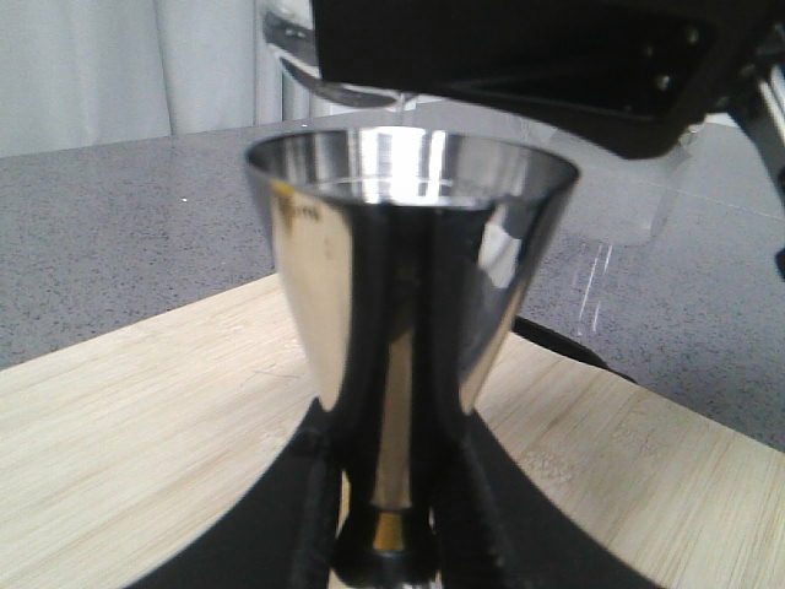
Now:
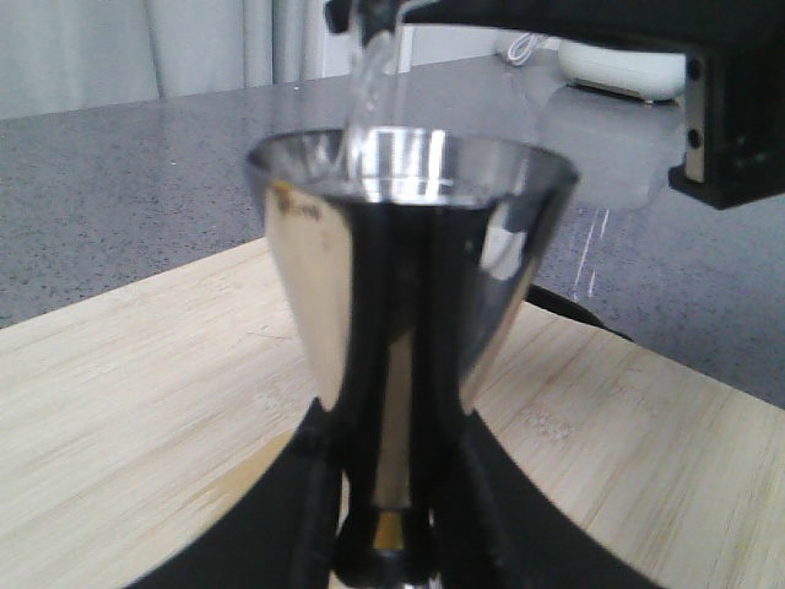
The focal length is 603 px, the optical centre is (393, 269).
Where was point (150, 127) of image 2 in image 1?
[162, 163]
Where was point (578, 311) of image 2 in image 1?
[581, 351]
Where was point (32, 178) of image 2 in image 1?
[46, 214]
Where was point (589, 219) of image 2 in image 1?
[591, 257]
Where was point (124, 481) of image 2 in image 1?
[133, 521]
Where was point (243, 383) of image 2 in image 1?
[251, 422]
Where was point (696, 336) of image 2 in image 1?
[698, 378]
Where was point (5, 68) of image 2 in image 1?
[22, 105]
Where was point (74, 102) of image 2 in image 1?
[88, 139]
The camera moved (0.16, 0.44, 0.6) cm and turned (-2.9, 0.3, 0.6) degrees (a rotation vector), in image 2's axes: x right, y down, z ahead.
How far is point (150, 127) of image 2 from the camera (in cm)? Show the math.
Match in image 1: (162, 163)
Lens distortion: small
Without the rotation = (162, 163) rotated by (2.9, -0.3, -0.6) degrees = (155, 133)
Parallax in y = 133 - 127 = 6 px, too small to triangulate
Depth by eye ≈ 54.7 cm
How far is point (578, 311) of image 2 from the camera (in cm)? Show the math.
Match in image 1: (581, 351)
Lens distortion: small
Without the rotation = (581, 351) rotated by (2.9, -0.3, -0.6) degrees = (577, 318)
Parallax in y = 318 - 311 = 7 px, too small to triangulate
Depth by eye ≈ 32.9 cm
